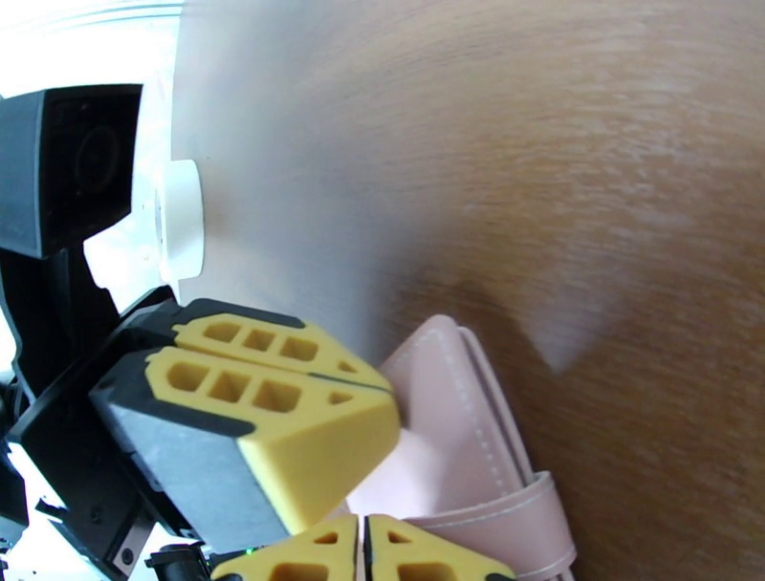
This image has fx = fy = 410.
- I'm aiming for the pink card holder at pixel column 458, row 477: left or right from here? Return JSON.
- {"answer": "right"}
